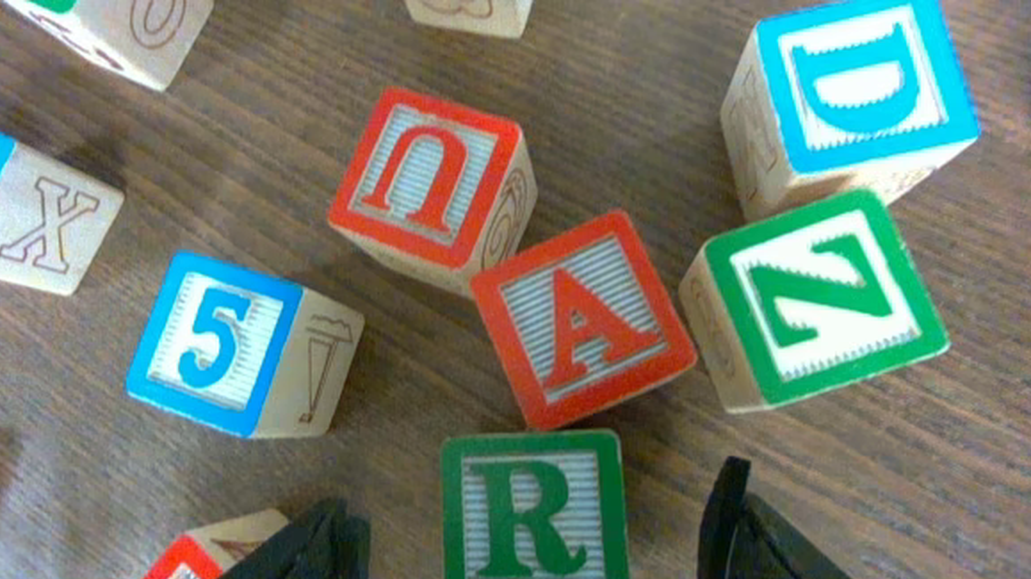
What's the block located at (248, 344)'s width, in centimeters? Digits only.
4.0
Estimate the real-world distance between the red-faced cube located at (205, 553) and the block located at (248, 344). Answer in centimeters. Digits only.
3.8
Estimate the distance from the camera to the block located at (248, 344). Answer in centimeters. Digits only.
10.7
